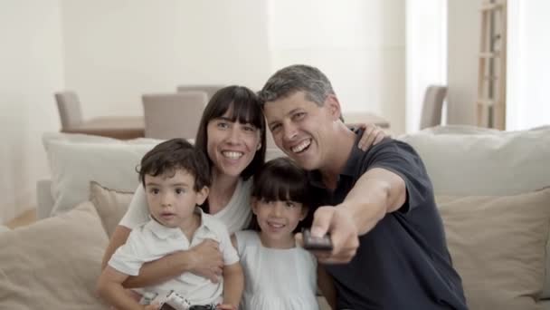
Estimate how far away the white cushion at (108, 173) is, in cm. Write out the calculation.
Endpoints: (47, 144), (154, 144)
Physical span ≈ 38.1 cm
Apparent span = 154 − 47 = 107 px
Focal length ≈ 640 px
Distance = focal length × physical span / apparent span = 640 × 38.1 / 107 = 227.9 cm
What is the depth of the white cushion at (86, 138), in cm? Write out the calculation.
Endpoints: (44, 149), (119, 139)
Physical span ≈ 28.7 cm
Apparent span = √((119 − 44)² + (149 − 139)²) = 76 px
Distance = focal length × physical span / apparent span = 640 × 28.7 / 76 = 241.7 cm
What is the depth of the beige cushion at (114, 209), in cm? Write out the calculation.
Endpoints: (122, 191), (108, 237)
Physical span ≈ 16.2 cm
Apparent span = √((122 − 108)² + (237 − 191)²) = 48 px
Distance = focal length × physical span / apparent span = 640 × 16.2 / 48 = 216.0 cm
